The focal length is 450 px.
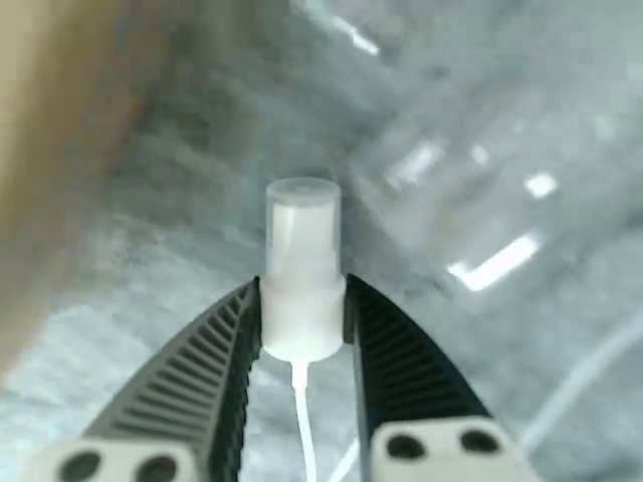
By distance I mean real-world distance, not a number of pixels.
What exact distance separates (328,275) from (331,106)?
3.9 centimetres

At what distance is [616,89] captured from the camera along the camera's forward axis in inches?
4.06

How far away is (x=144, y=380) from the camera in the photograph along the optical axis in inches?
3.52

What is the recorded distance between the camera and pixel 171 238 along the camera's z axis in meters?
0.117

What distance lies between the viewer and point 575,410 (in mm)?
152

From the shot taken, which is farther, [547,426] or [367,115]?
[547,426]

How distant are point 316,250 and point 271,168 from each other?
0.90 inches

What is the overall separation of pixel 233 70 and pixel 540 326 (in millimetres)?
110

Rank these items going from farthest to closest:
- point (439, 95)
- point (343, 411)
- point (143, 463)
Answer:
1. point (343, 411)
2. point (439, 95)
3. point (143, 463)

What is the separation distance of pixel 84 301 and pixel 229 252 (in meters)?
0.044

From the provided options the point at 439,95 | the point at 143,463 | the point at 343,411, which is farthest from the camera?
the point at 343,411

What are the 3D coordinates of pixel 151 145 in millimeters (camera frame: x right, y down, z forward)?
(-39, -23, 106)

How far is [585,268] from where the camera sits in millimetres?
125

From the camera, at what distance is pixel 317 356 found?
11.6 centimetres

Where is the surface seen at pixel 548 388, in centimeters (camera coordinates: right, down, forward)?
(7.3, 4.6, 14.7)

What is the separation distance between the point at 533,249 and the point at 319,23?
7.9cm

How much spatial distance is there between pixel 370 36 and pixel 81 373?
124mm

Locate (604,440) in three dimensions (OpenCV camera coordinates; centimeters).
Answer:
(10.0, 6.9, 16.0)

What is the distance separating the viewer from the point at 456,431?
0.251ft

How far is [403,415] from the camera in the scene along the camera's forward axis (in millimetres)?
82

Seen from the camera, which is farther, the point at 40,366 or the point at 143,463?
the point at 40,366

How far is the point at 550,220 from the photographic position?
0.118 metres

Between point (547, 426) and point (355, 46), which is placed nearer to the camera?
point (355, 46)
